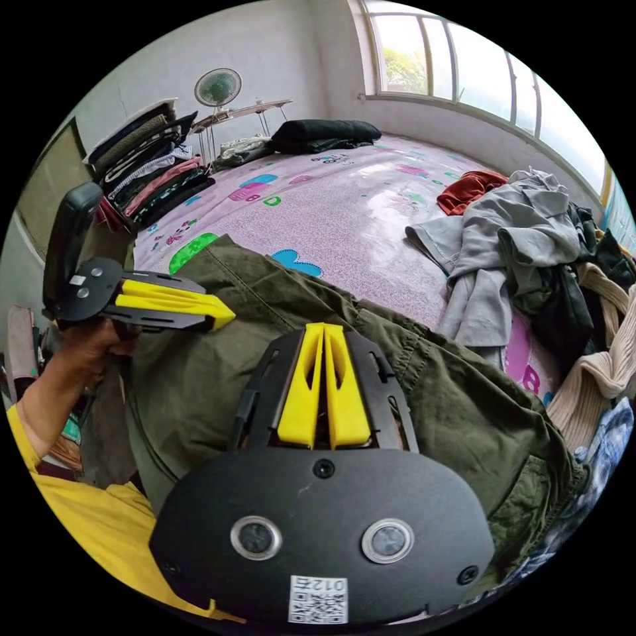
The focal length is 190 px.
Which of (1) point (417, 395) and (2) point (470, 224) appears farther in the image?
(2) point (470, 224)

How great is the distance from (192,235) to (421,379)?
2.138 feet

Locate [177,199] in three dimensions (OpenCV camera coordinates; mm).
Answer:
(-720, -643, 674)

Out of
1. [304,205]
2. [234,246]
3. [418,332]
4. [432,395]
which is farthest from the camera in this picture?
[304,205]

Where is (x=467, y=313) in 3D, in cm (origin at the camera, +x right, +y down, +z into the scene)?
(20.2, -1.3, 20.0)

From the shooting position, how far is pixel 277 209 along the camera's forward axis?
0.443m

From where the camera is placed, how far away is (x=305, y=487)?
3.9cm

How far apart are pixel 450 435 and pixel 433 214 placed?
51.0cm

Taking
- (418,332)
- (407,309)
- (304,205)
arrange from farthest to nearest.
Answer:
(304,205) → (407,309) → (418,332)

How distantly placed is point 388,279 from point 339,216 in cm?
21.7

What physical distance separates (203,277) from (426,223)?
0.459m

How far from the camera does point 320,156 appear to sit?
0.774 meters

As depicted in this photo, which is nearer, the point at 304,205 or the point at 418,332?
the point at 418,332

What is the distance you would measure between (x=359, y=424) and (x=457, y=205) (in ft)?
2.124

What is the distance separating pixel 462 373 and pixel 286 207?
0.520 m

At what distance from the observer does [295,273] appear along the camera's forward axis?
10.06 inches

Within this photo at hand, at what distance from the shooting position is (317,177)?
22.30 inches

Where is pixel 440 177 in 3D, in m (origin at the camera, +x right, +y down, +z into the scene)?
(0.559, -0.653, 0.567)

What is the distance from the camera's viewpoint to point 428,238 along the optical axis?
31.4cm

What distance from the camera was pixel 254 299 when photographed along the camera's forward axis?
235 mm

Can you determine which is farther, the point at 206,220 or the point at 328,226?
the point at 206,220

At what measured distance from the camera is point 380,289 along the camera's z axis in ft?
0.921

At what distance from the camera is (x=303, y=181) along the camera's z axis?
557 mm
